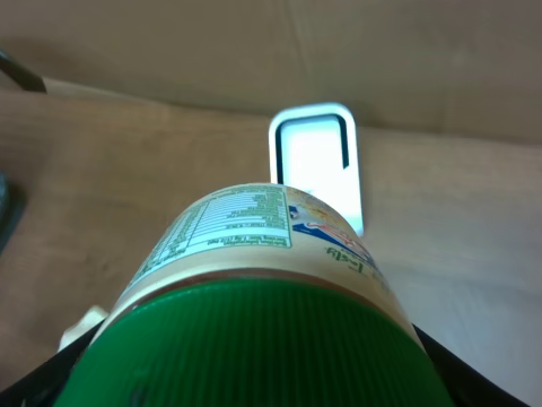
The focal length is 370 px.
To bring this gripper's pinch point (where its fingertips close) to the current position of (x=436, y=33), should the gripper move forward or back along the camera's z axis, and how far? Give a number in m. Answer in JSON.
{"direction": "forward", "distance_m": 0.213}

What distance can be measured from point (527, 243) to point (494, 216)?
0.038 m

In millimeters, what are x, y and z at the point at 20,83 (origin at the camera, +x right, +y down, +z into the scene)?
(-508, -244, 722)

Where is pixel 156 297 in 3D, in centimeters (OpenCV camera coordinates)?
(-2.2, 1.8, 6.8)

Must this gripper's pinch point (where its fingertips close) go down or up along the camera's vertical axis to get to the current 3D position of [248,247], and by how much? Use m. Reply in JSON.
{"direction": "up", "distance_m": 0.025}

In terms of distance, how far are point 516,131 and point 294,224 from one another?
398 mm

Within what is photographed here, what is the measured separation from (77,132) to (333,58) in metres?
0.457

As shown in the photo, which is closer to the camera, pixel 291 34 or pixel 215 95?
pixel 291 34

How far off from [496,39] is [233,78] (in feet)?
0.950

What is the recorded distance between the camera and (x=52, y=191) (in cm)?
57.0

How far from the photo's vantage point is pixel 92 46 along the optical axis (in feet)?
1.697

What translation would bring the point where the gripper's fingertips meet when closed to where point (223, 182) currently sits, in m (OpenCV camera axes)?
(-0.061, -0.062, 0.387)

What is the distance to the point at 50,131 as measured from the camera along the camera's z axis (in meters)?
0.630

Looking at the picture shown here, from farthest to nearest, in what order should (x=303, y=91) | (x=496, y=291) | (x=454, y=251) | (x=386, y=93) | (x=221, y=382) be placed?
(x=303, y=91) > (x=386, y=93) > (x=454, y=251) > (x=496, y=291) > (x=221, y=382)

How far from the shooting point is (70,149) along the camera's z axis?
598 millimetres

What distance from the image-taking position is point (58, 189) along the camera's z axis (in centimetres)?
56.8

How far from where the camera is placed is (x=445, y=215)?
0.385m

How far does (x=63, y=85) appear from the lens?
0.672 m

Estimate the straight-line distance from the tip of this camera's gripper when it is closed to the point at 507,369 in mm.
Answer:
325

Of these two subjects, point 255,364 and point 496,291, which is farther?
point 496,291

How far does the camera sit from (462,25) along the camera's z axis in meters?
0.294

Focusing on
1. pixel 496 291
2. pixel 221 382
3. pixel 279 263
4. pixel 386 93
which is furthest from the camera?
pixel 386 93

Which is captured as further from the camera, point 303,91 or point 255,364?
point 303,91

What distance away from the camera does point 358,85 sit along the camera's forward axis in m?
0.402

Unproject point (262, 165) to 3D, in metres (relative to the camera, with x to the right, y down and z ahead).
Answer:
(-0.011, -0.049, 0.474)

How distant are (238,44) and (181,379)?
40.8 cm

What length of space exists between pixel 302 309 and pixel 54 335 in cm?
51.8
